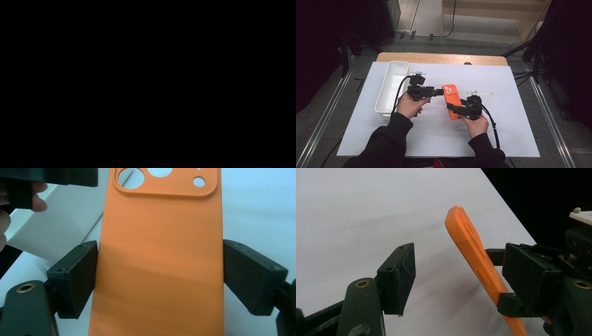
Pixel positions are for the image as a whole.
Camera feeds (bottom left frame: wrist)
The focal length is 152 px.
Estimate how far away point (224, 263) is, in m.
0.08
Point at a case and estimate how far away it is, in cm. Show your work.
Location: (160, 255)
Edges: (99, 251), (223, 251)
Size in pixels = 223 - 99 = 124 px
Physical size ≈ 6.8 cm
Distance from the camera = focal length × physical size / size in pixels = 152 × 6.8 / 124 = 8.3 cm
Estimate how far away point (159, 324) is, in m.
0.08
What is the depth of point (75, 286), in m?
0.07
